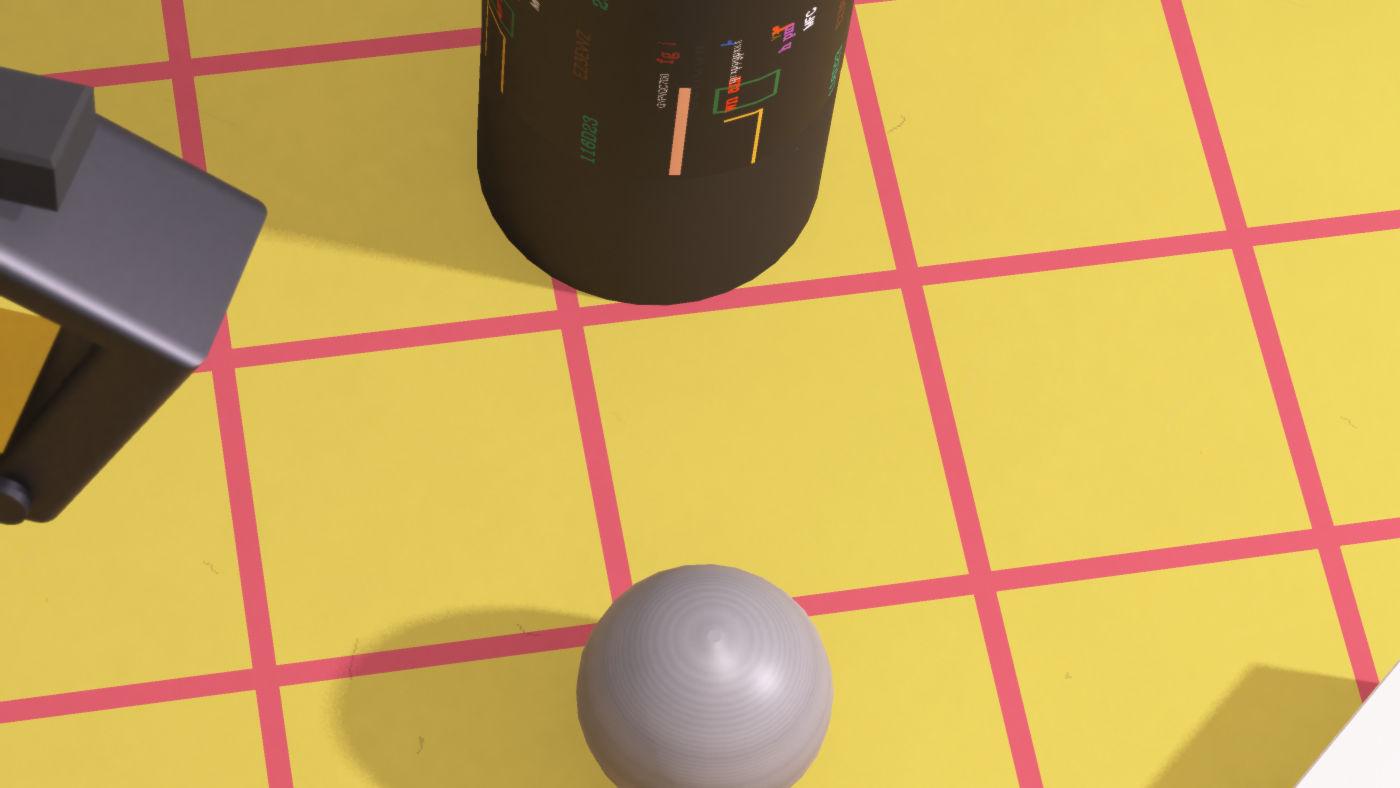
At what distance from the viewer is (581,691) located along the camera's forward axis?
0.589m

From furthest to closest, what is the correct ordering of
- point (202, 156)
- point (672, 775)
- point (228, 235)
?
1. point (202, 156)
2. point (672, 775)
3. point (228, 235)

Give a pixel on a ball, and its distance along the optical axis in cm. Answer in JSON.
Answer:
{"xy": [704, 683], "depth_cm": 57.5}

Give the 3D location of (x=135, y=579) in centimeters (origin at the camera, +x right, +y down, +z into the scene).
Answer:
(-9.1, 3.0, 61.9)

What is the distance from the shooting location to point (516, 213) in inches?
25.43

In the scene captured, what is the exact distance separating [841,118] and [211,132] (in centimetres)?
11.0

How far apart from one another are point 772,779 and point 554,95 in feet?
0.372

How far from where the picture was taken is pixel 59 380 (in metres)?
0.319

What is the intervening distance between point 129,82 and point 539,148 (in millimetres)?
86

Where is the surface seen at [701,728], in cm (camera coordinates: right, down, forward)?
(0.0, 5.0, 57.5)

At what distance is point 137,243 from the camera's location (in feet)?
1.028

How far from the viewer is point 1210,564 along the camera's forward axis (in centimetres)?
63.5

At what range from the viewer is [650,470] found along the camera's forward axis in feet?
2.086

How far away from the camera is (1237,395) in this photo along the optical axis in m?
0.651

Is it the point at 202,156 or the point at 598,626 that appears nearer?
the point at 598,626

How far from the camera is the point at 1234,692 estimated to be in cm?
62.4

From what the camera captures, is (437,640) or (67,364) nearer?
(67,364)
